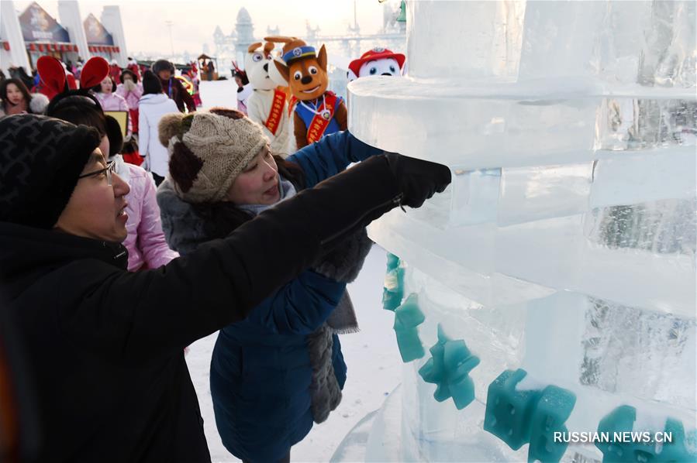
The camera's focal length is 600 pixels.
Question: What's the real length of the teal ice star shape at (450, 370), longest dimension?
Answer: Approximately 183 mm.

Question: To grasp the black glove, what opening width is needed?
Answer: 93 mm

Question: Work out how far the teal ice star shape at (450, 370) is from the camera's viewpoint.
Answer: Maybe 1230 mm.

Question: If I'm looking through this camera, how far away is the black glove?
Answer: I'd estimate 1129 mm.

